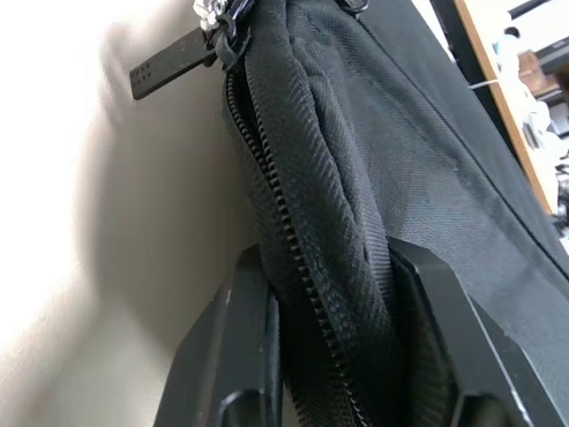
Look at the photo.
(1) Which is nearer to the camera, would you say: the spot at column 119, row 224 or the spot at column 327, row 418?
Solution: The spot at column 327, row 418.
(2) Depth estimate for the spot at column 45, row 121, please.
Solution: About 10 cm.
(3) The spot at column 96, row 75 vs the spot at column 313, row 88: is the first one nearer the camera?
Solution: Nope.
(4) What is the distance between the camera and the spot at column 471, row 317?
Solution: About 7 cm.
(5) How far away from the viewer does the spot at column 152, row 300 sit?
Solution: About 10 cm.
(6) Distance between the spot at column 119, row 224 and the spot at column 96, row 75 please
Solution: About 4 cm.
